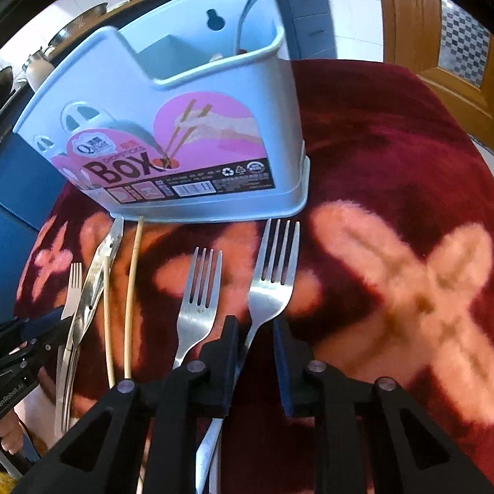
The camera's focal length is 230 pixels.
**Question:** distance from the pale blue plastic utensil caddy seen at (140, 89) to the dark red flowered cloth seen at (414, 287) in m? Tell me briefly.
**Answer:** Roughly 0.163 meters in a straight line.

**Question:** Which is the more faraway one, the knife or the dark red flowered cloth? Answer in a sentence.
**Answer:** The knife is further.

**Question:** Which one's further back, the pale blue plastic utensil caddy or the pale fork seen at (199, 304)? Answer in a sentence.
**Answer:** The pale fork is the farther one.

